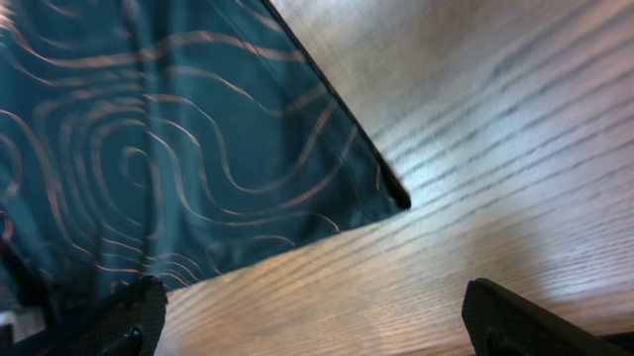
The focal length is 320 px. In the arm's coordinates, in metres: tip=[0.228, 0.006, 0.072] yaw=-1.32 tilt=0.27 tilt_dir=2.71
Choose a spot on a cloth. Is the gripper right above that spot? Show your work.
Cloth: at (190, 158)
Where the gripper would land: (344, 149)
Error right in the picture: about -0.087 m
Error up in the picture: about -0.017 m
Picture right, in the arm's axes = (cos(yaw), sin(yaw)) = (cos(-1.32), sin(-1.32)) = (0.248, -0.969)
Picture up, in the arm's axes = (-sin(yaw), cos(yaw)) = (0.969, 0.248)
Move = error right * picture right + error up * picture up = -0.087 * (0.248, -0.969) + (-0.017) * (0.969, 0.248) = (-0.038, 0.080) m
Target = tip + move = (0.228, 0.006) + (-0.038, 0.080) = (0.190, 0.086) m
Distance to move = sqrt((-0.038)^2 + 0.080^2) = 0.089 m
Lined up (within 0.02 m)? 0.089 >= 0.02, so no
